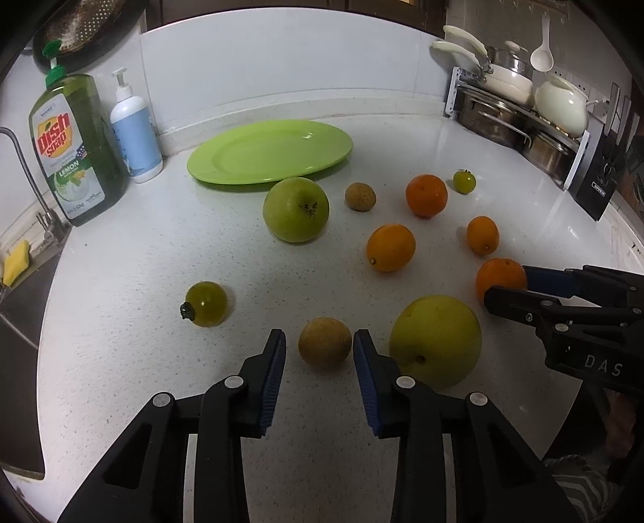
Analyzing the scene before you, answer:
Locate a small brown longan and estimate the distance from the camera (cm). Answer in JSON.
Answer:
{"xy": [325, 342], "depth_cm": 11.7}

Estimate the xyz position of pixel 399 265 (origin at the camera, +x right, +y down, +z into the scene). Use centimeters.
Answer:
(5.5, -0.5, 16.4)

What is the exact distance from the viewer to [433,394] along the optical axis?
0.222 feet

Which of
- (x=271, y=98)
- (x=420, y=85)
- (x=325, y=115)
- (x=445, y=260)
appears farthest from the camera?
(x=420, y=85)

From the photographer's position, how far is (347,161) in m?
0.294

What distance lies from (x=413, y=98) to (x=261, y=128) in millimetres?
414

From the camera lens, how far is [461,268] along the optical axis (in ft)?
0.594

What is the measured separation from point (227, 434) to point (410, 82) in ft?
2.312

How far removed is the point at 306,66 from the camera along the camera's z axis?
348 millimetres

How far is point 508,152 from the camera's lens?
42.1 cm

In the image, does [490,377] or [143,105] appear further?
[143,105]

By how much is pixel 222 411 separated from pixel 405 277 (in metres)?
0.151

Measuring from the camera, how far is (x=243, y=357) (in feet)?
0.446

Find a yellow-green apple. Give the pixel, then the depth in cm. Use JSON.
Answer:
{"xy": [435, 340], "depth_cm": 9.8}

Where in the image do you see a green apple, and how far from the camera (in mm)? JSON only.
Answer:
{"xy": [296, 209], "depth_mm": 165}

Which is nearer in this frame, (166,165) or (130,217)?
(130,217)

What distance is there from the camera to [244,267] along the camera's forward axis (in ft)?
0.592

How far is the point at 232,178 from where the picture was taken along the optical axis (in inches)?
9.27

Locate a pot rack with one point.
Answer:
[519, 117]

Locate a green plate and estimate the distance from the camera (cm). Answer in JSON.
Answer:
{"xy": [269, 151], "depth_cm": 30.8}

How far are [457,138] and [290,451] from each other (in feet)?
1.920

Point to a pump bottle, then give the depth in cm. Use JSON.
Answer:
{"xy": [134, 133], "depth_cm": 22.8}

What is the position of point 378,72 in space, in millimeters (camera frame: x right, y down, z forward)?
(135, -450, 408)
